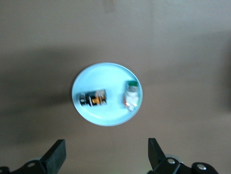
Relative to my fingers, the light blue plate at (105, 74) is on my left.
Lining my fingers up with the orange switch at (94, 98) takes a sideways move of 4.8 cm left.
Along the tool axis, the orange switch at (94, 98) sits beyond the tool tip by 19.5 cm.
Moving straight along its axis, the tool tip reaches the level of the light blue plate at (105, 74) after 20.4 cm.
